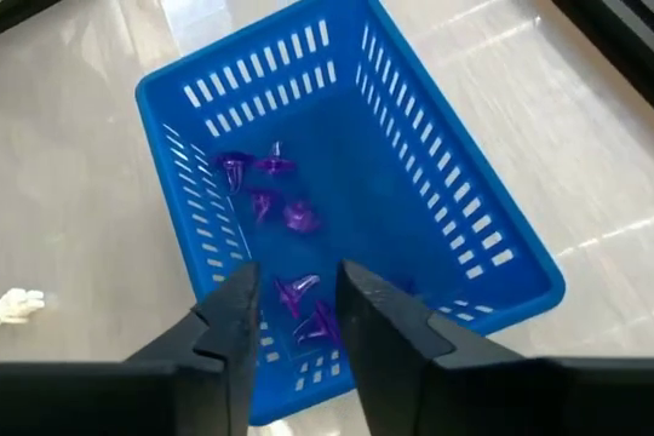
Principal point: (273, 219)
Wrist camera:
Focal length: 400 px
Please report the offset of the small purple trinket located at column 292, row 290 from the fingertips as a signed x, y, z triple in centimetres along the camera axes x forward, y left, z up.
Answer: (8.3, 0.0, -1.8)
